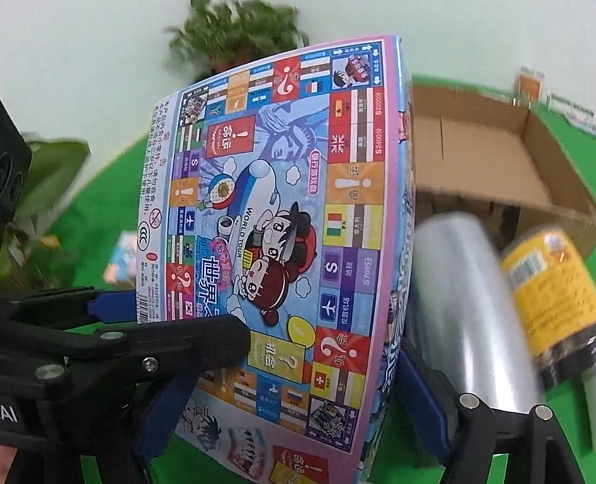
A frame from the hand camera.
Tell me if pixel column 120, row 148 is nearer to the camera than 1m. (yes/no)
Yes.
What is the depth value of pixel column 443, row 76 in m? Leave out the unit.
0.763
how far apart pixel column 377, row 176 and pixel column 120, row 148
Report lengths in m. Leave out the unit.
0.907
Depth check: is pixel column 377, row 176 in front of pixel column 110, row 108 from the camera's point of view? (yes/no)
Yes.
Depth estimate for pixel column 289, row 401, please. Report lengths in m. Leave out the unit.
0.094
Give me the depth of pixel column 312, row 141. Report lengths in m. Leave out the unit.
0.092
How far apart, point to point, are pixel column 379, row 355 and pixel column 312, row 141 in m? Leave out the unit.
0.070
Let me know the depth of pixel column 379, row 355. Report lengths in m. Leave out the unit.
0.078
